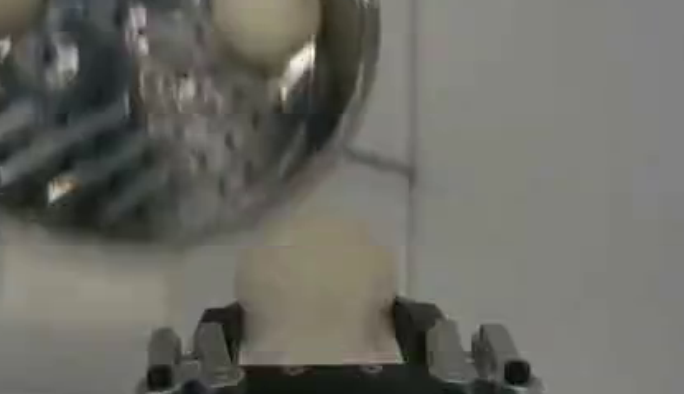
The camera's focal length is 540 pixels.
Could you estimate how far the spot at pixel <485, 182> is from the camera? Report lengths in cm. About 56.1 cm.
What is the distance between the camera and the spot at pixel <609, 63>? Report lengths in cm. Roughly 58.2 cm from the viewpoint.
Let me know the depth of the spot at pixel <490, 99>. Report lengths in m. Close to 0.572 m.
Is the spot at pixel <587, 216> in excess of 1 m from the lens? no
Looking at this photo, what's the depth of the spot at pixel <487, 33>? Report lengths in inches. That's 22.9 in.
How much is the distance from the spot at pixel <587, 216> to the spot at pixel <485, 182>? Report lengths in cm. I get 10.4 cm.
